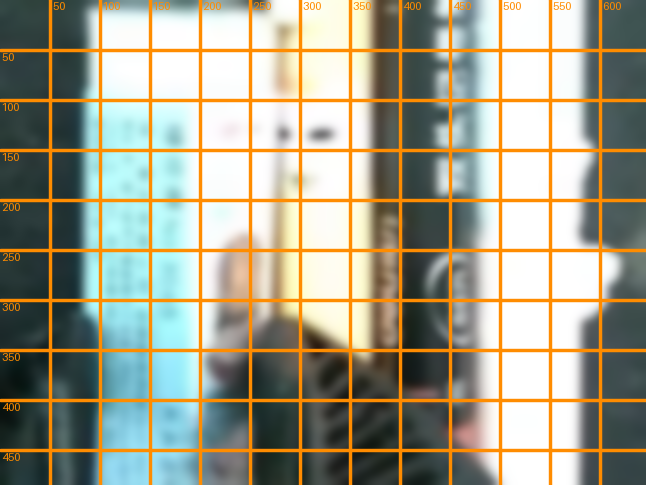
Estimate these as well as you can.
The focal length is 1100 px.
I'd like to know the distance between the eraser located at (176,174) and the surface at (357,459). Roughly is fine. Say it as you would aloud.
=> Forty-one millimetres
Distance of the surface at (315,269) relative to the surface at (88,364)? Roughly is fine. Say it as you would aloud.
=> Thirty-four millimetres
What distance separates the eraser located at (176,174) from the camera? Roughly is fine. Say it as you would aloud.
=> One hundred thirty-two millimetres
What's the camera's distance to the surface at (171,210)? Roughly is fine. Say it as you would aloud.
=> One hundred thirty-two millimetres
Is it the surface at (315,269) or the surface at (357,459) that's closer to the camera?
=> The surface at (357,459)
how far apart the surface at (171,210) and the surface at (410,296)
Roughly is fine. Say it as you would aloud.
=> Thirty-four millimetres
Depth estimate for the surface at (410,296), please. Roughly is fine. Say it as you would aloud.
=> One hundred forty-six millimetres
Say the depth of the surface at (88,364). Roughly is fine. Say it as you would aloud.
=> One hundred twenty-six millimetres
